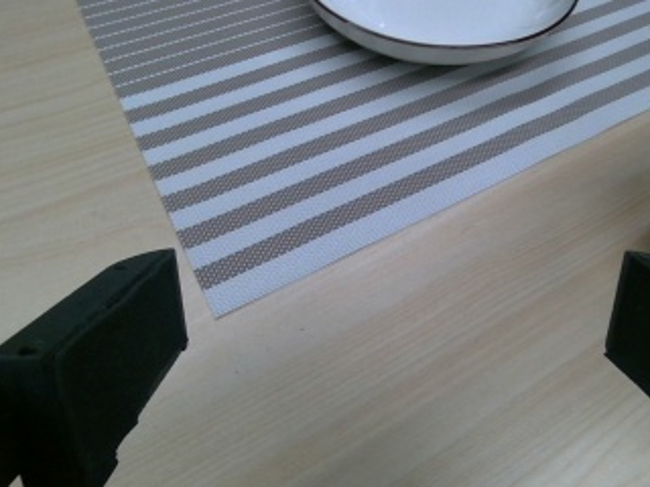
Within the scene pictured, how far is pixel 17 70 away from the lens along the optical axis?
27.3 centimetres

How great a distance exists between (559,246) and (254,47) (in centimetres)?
21.6

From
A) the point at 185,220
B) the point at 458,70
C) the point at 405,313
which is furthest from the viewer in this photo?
the point at 458,70

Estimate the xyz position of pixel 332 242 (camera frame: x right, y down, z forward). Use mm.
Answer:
(4, 0, 207)

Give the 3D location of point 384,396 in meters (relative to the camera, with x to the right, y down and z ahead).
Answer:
(0.024, 0.060, 0.171)

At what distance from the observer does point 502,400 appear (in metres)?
0.168

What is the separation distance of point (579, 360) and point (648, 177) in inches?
4.73

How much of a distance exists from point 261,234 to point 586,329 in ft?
0.495

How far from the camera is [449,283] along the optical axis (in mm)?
195

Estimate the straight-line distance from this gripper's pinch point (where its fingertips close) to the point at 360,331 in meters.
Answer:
0.078

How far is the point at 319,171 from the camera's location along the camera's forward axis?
229mm

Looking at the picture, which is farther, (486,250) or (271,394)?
(486,250)

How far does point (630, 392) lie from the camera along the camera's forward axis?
0.552 feet

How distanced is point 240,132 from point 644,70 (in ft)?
0.857

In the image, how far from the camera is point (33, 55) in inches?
11.03

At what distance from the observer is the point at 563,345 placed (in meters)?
0.179

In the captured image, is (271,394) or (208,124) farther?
(208,124)

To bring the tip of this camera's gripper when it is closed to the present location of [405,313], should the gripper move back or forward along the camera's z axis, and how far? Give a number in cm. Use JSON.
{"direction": "forward", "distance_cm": 7.6}

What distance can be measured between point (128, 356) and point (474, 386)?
0.458ft

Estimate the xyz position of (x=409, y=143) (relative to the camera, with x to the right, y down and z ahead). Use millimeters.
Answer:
(46, -55, 239)

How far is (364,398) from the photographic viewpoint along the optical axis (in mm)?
171

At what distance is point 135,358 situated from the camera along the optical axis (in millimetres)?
75

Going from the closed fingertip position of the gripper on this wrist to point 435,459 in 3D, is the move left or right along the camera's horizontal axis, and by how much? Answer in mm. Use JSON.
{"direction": "right", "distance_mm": 23}

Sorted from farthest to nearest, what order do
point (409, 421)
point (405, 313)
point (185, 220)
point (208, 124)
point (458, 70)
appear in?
point (458, 70) > point (208, 124) > point (185, 220) > point (405, 313) > point (409, 421)

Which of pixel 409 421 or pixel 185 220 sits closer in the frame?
pixel 409 421

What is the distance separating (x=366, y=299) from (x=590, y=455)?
0.104 meters

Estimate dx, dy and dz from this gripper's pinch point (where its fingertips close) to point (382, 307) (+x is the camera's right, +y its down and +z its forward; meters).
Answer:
(0.008, 0.020, 0.077)
